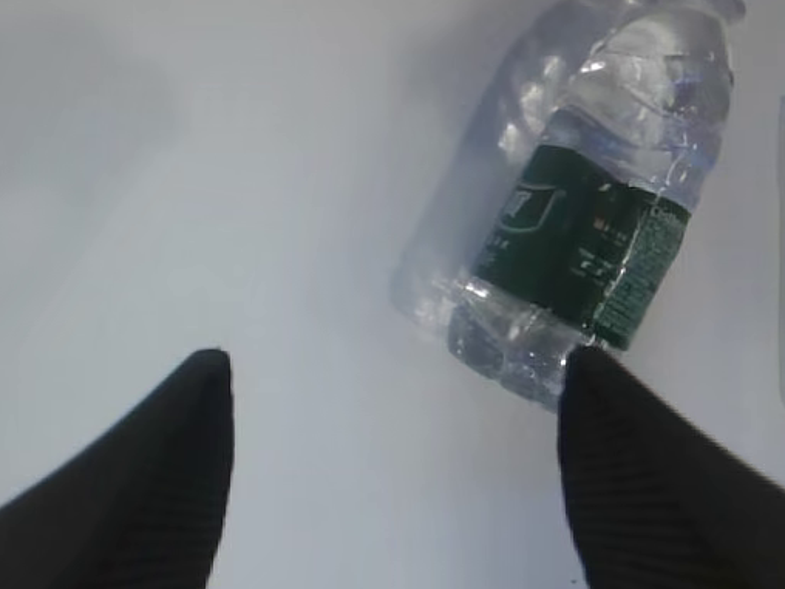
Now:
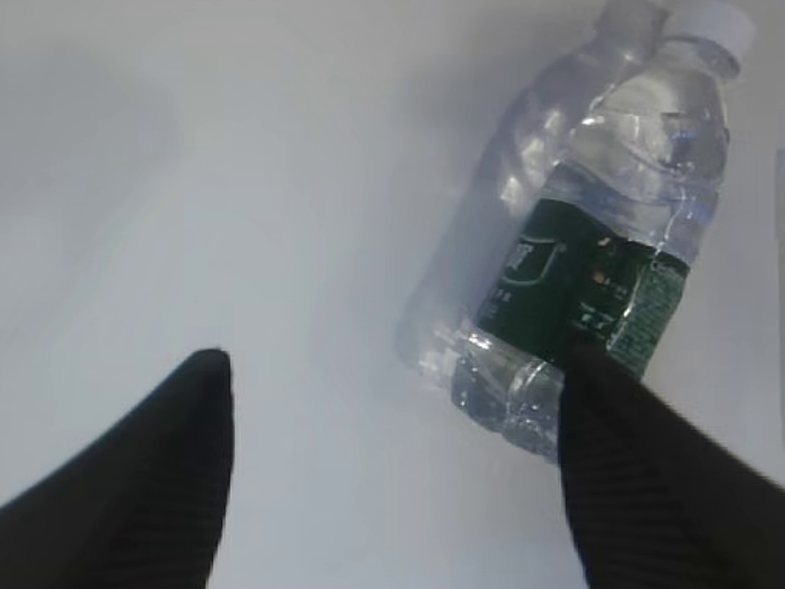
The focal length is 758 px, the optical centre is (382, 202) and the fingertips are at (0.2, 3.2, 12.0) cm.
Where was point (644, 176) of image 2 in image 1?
[646, 120]
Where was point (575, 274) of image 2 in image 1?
[574, 220]
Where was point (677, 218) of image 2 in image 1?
[679, 164]
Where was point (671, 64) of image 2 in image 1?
[674, 5]
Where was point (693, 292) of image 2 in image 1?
[693, 238]
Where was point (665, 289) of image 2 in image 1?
[665, 236]
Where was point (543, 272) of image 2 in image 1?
[541, 219]
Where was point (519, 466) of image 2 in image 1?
[515, 411]
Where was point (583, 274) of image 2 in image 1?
[582, 220]
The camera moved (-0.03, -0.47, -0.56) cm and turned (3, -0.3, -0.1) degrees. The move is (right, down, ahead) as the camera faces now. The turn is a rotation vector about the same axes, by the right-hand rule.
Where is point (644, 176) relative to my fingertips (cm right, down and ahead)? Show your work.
Match in image 1: (646, 120)
Lens distortion: small, but the shift is too small to rely on once the turn is undone
Estimated depth ≈ 26.3 cm
Right of the camera = (x − centre x) × depth ÷ focal length = (644 − 382) × 26.3 ÷ 758 = 9.1 cm
Down from the camera = (y − centre y) × depth ÷ focal length = (176 − 202) × 26.3 ÷ 758 = -0.9 cm
From the fingertips = (right, down, depth) − fingertips = (9.1, -0.9, 26.3) − (0.2, 3.2, 12.0) = (8.9, -4.1, 14.3) cm
Between the fingers? no
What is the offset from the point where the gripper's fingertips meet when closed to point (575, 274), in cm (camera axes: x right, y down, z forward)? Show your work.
Match in image 1: (574, 220)
Lens distortion: small, but the shift is too small to rely on once the turn is undone
Estimated depth ≈ 25.8 cm
Right of the camera = (x − centre x) × depth ÷ focal length = (575 − 382) × 25.8 ÷ 758 = 6.6 cm
Down from the camera = (y − centre y) × depth ÷ focal length = (274 − 202) × 25.8 ÷ 758 = 2.5 cm
From the fingertips = (right, down, depth) − fingertips = (6.6, 2.5, 25.8) − (0.2, 3.2, 12.0) = (6.4, -0.7, 13.8) cm
Between the fingers? no
